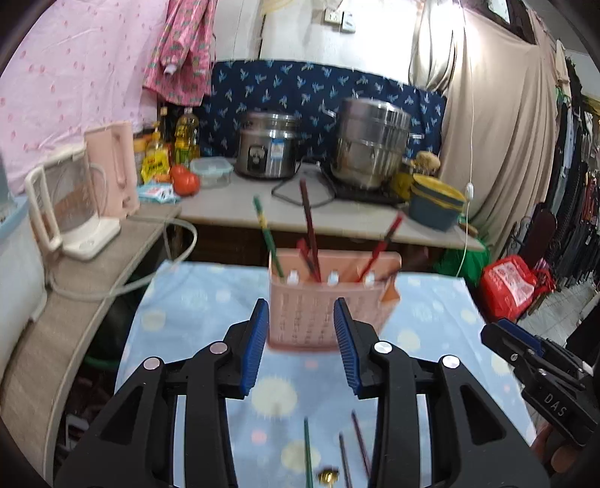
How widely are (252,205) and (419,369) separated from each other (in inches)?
25.36

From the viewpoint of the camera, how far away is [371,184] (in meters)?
0.783

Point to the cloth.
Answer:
[287, 455]

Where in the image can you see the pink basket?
(330,312)

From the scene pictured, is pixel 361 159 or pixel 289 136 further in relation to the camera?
pixel 289 136

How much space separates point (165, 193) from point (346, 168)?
0.601m

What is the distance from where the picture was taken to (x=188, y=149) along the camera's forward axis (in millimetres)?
781

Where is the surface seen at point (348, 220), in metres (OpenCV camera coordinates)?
(0.142, -0.068, 0.668)

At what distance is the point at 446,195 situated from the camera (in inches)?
25.03

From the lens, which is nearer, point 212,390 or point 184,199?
point 212,390

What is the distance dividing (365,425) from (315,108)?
1.121m

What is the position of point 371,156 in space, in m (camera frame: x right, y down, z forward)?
(0.236, -0.291, 0.708)

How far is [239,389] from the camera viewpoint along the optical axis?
0.064 meters

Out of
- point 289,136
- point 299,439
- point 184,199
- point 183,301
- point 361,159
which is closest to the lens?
point 299,439

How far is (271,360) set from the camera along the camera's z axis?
309 millimetres

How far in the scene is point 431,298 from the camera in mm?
455

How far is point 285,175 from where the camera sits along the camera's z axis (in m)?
0.868

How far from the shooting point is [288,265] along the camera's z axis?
30.7 centimetres

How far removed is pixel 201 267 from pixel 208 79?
0.873 m
